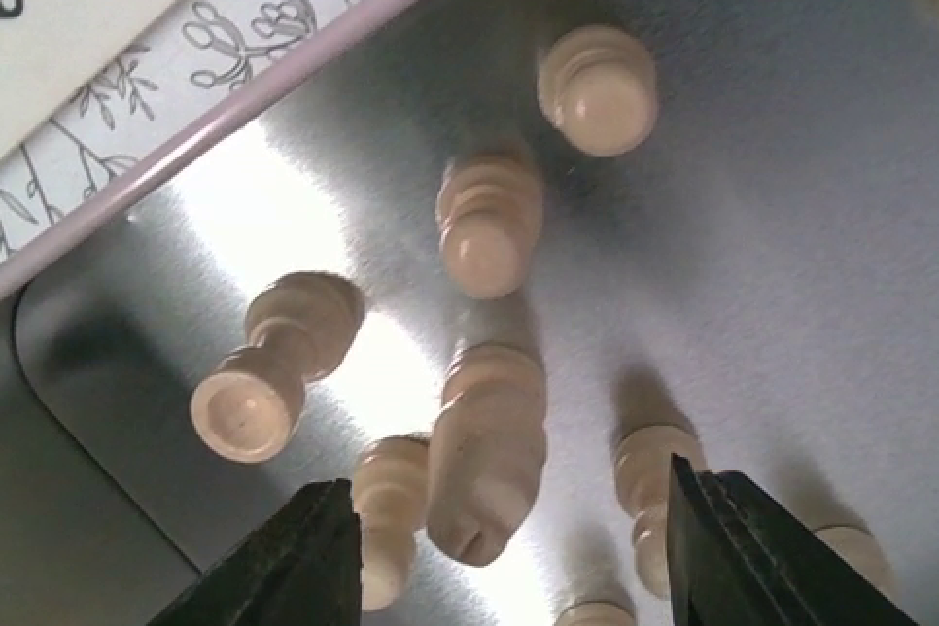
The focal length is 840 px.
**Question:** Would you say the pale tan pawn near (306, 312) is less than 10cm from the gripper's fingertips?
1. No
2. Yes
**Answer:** 2

